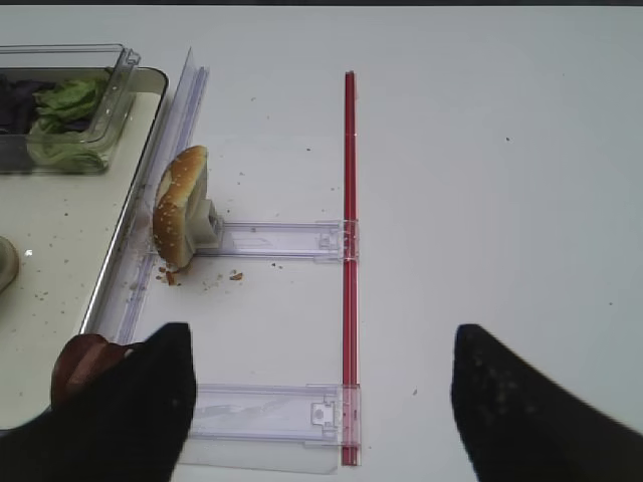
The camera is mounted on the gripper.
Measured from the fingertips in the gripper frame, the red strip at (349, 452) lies 2 cm right, 17 cm down and 14 cm forward.
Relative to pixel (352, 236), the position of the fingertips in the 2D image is lower.
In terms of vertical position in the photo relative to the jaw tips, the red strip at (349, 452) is further down.
